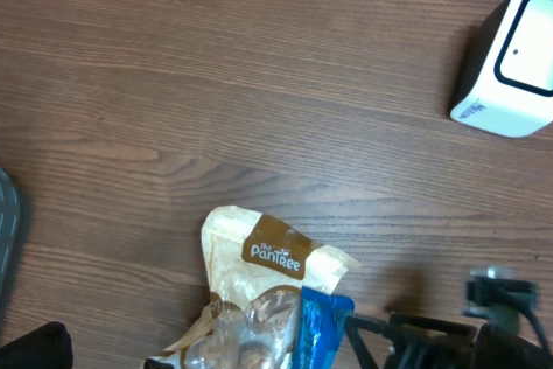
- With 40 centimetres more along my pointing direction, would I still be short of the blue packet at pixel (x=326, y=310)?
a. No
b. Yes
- a.
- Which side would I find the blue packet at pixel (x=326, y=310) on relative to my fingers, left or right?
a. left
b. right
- b.
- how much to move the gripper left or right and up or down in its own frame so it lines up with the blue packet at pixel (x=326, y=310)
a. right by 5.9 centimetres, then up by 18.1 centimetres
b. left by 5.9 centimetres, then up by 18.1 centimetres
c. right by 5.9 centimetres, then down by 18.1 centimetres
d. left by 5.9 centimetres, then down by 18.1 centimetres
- c.
